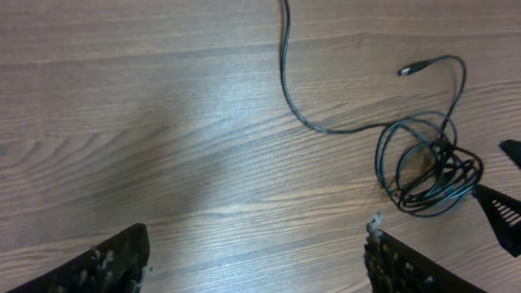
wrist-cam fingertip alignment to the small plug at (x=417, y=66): Right: 24.8 cm and up: 0.4 cm.
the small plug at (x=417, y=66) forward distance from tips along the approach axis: 36.3 cm.
